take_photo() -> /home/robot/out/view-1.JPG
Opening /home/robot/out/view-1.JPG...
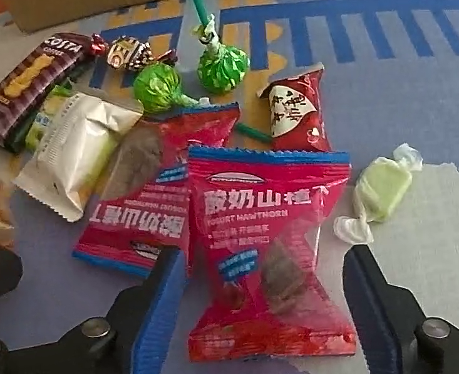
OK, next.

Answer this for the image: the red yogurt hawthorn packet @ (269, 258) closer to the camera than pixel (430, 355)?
no
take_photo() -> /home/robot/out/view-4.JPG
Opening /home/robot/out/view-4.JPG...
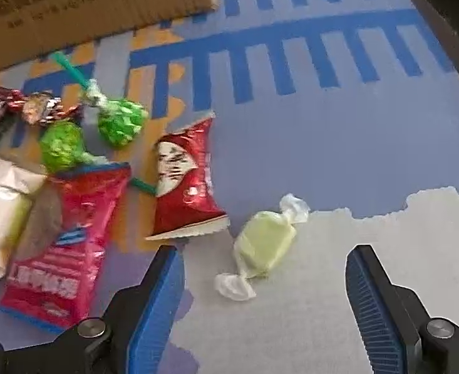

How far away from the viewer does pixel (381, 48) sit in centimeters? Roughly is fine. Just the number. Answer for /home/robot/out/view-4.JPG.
20
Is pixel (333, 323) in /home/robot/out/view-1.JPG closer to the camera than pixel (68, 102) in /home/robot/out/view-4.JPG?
yes
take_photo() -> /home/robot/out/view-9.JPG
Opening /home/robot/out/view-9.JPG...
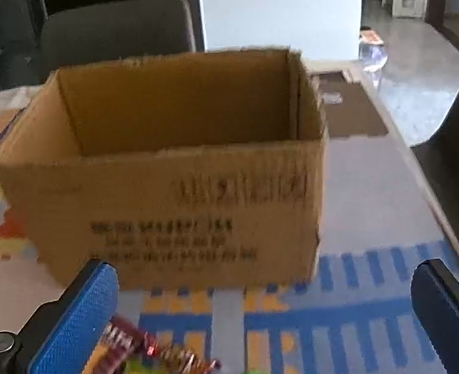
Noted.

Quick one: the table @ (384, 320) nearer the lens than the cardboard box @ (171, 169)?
no
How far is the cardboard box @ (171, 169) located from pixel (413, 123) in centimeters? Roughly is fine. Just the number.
182
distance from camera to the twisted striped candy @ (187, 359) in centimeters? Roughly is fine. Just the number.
26
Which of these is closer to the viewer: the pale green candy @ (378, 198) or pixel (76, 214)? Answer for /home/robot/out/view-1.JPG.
pale green candy @ (378, 198)
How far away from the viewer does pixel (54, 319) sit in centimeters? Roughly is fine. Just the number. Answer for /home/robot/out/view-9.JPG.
8
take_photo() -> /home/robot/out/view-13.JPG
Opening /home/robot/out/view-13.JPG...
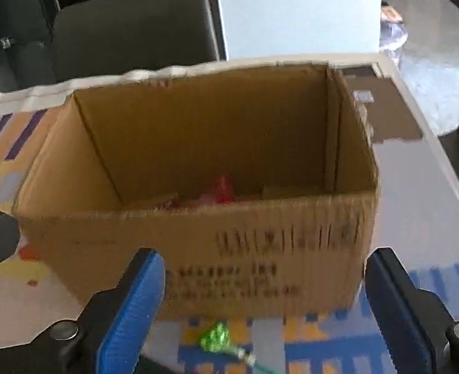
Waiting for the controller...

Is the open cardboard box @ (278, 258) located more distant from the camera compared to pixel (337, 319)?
no
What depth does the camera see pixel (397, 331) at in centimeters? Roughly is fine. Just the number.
8
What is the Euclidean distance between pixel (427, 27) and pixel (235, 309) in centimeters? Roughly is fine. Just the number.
273
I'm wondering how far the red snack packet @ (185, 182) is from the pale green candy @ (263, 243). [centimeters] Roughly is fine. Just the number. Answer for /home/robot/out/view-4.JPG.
4
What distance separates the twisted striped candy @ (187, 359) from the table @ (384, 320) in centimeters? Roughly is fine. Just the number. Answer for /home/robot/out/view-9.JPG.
16
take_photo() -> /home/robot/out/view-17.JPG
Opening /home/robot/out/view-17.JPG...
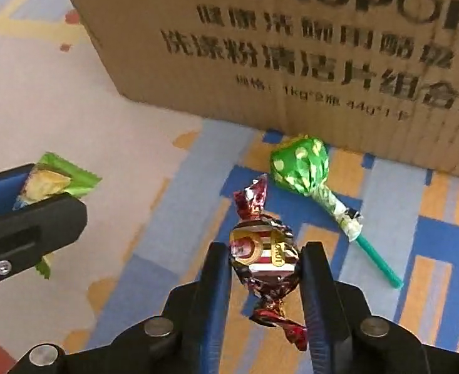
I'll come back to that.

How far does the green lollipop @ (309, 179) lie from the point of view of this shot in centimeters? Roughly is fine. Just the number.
15
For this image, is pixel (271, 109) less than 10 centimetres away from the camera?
no
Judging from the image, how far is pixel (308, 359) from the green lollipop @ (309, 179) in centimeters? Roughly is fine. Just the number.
7
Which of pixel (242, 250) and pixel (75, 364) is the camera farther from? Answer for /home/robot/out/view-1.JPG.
pixel (242, 250)
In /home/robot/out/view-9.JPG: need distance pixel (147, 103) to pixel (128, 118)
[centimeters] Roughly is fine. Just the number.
3
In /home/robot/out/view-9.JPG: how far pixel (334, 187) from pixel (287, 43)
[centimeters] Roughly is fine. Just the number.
112
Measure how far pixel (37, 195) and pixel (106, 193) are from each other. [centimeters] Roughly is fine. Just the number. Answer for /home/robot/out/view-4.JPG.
4
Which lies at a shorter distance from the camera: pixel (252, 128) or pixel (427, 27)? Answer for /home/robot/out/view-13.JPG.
pixel (252, 128)
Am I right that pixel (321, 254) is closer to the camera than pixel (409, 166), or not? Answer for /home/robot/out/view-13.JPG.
yes
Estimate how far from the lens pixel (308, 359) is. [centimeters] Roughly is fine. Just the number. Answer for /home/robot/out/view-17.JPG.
13
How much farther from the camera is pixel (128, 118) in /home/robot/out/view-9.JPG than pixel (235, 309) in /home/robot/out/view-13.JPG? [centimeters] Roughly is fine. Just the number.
8
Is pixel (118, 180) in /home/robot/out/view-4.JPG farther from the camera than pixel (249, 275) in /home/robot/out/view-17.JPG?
yes
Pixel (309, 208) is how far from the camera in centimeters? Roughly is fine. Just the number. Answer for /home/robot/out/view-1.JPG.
12
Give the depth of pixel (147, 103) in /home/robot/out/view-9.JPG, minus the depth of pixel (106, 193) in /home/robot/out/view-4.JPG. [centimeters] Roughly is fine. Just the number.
19
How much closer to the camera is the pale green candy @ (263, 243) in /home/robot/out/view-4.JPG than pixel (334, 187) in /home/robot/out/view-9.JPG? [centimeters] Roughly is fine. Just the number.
26
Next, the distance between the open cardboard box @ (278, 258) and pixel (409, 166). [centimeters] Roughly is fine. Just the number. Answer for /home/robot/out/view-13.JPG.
25
